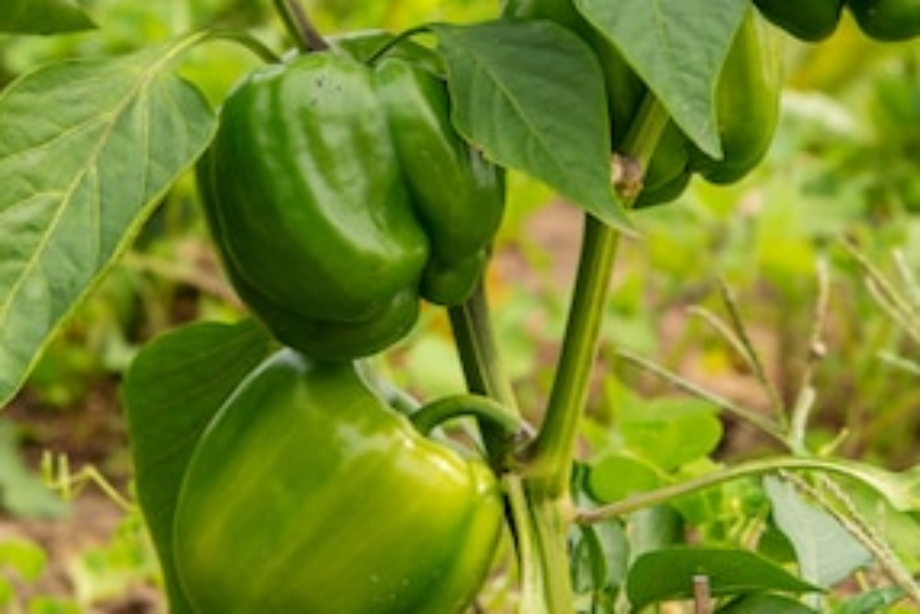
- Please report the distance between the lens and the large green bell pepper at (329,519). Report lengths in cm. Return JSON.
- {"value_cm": 98.8}
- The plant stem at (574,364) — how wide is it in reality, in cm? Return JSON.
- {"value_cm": 1.0}
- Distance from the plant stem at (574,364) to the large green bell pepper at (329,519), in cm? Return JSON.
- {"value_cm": 8.2}
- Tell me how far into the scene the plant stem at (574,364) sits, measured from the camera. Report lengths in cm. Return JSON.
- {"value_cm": 101.0}
